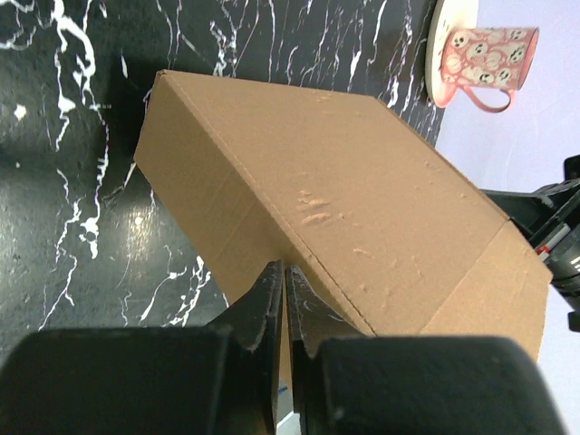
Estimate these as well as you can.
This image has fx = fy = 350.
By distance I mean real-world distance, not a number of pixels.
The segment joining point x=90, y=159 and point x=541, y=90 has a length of 30.3 inches.
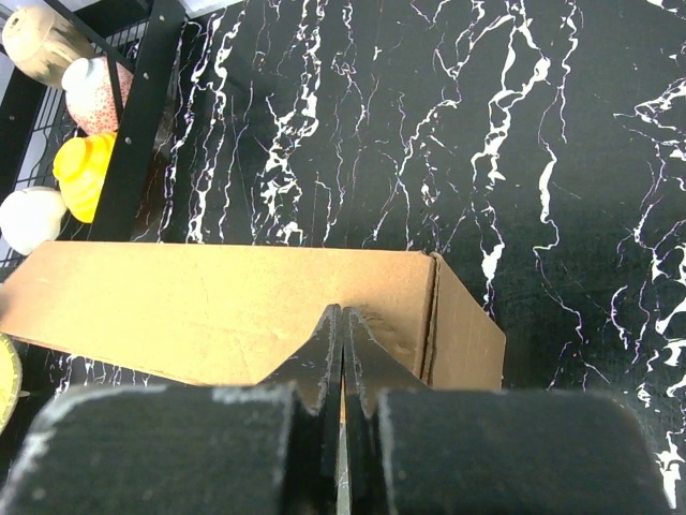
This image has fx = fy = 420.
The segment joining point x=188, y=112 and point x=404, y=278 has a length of 19.1 inches.
